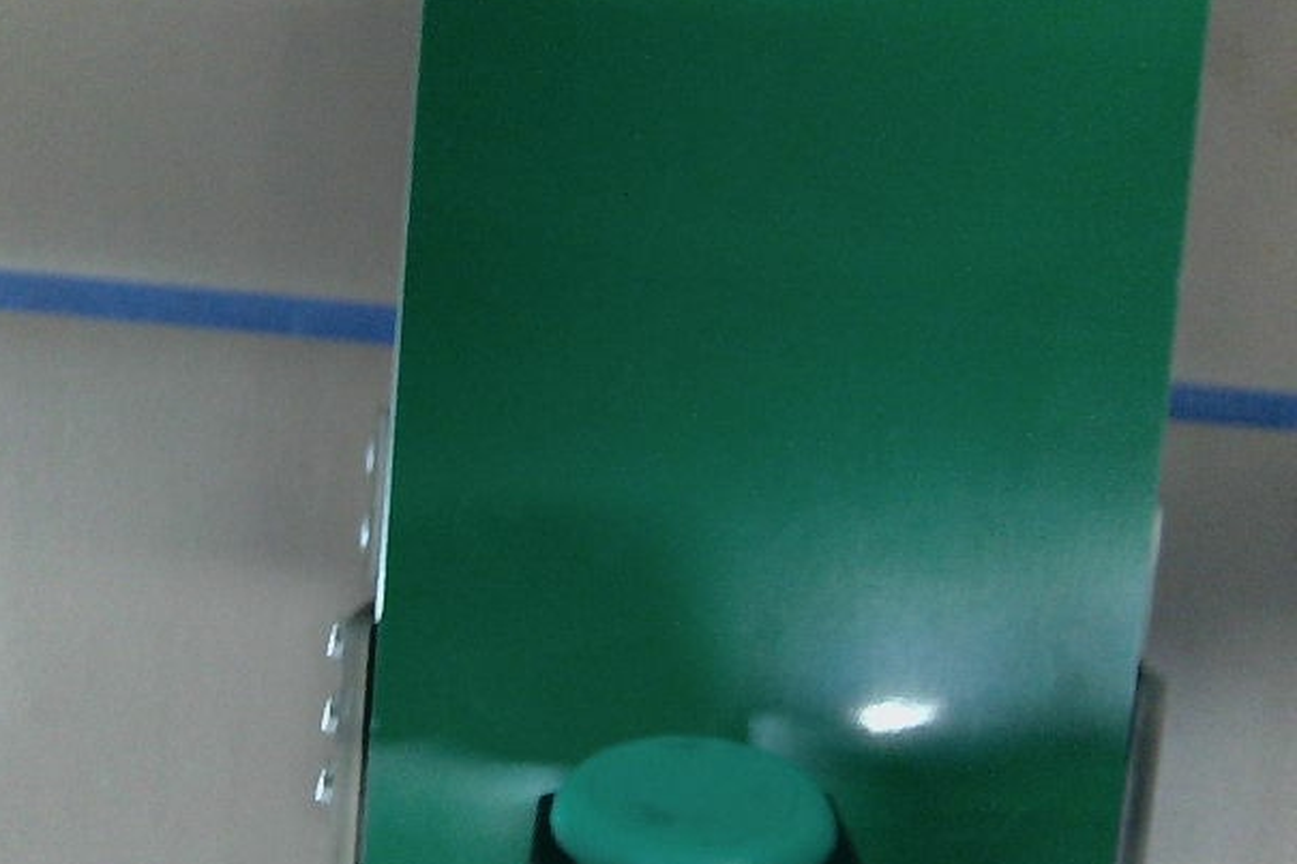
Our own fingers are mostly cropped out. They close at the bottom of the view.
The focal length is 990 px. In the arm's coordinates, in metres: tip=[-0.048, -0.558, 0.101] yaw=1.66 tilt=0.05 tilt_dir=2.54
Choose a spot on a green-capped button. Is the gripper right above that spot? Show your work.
Green-capped button: at (695, 813)
Where the gripper would land: (693, 844)
Error right in the image ≈ -0.001 m
Error up in the image ≈ 0.011 m
Image right, in the arm's axes = (cos(yaw), sin(yaw)) = (cos(1.66), sin(1.66)) = (-0.089, 0.996)
Image up, in the arm's axes = (-sin(yaw), cos(yaw)) = (-0.996, -0.089)
Move = error right * image right + error up * image up = -0.001 * (-0.089, 0.996) + 0.011 * (-0.996, -0.089) = (-0.011, -0.002) m
New position = tip + move = (-0.048, -0.558) + (-0.011, -0.002) = (-0.059, -0.560) m
Distance to move = sqrt((-0.011)^2 + (-0.002)^2) = 0.011 m
Lined up (within 0.02 m)? 0.011 < 0.02, so yes
